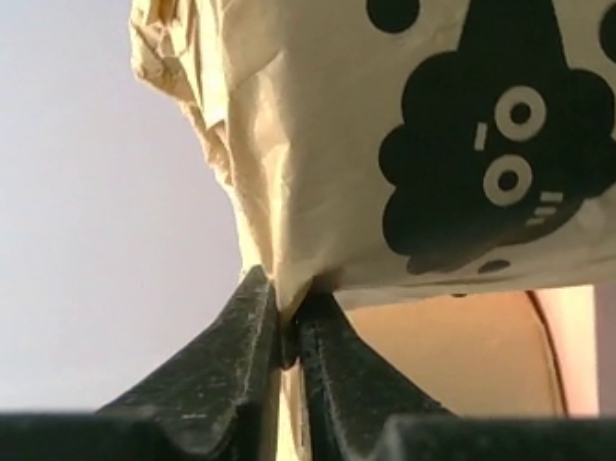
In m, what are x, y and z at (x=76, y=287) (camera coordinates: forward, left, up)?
(0.596, 0.191, -0.047)

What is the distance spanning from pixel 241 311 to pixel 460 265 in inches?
1.46

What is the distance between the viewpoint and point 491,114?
10.8 centimetres

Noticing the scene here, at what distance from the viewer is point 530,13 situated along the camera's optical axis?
4.16 inches

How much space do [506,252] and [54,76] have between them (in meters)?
0.493

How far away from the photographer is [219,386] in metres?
0.085

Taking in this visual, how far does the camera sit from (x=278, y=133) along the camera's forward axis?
0.106 metres

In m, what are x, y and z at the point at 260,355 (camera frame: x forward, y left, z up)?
(0.097, 0.006, -0.017)

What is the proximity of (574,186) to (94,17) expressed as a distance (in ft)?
1.590

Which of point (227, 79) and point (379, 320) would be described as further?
point (379, 320)

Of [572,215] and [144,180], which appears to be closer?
[572,215]

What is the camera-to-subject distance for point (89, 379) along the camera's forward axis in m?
0.620

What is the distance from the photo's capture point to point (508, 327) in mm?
305

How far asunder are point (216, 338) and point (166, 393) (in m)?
0.020

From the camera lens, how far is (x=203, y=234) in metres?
0.585

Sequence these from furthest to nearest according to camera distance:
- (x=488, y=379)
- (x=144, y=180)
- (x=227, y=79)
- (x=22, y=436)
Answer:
(x=144, y=180)
(x=488, y=379)
(x=227, y=79)
(x=22, y=436)

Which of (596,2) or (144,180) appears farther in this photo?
(144,180)

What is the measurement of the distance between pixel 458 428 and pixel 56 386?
25.20 inches

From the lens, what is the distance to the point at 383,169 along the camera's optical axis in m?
0.109

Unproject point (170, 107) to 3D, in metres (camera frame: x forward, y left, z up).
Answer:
(0.552, 0.107, 0.095)

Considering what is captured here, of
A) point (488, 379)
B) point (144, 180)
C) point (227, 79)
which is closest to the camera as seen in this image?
point (227, 79)

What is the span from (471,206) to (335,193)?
22mm

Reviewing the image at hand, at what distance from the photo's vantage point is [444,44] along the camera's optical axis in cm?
10.5
